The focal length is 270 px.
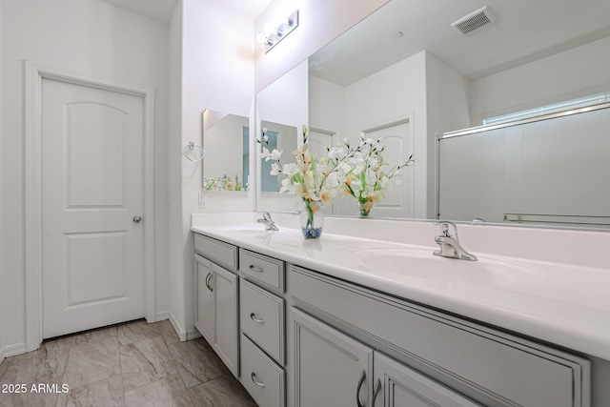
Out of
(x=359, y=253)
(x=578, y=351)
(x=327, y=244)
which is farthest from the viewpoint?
(x=327, y=244)

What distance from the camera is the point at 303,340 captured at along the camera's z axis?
35.5 inches

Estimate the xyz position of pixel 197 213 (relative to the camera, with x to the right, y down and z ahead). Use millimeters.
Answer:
(-821, 73, 2064)

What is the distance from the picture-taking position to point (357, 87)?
144 centimetres

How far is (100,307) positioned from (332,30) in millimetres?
2649

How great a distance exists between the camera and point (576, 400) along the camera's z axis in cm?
38

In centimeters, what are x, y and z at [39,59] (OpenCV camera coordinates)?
(-186, -101, 189)

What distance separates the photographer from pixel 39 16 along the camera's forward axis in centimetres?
190

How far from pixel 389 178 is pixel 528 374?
95cm

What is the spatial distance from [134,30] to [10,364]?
255cm

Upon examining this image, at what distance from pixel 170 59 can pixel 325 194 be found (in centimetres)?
206

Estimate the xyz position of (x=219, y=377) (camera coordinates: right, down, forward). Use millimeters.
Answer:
(-489, 1000, 1547)

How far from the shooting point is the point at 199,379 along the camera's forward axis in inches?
60.2

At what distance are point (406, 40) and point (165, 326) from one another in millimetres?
2570

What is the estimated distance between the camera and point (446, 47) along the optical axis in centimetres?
106

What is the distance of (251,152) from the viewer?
7.64ft

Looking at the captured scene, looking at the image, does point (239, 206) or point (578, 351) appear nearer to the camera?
point (578, 351)

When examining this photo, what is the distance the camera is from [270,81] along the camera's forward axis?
2.14 meters

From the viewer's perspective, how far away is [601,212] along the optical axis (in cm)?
75

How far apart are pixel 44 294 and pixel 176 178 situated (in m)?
1.24

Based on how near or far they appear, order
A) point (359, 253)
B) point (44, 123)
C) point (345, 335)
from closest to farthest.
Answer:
point (345, 335)
point (359, 253)
point (44, 123)

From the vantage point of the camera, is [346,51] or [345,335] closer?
[345,335]

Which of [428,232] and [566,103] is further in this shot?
[428,232]
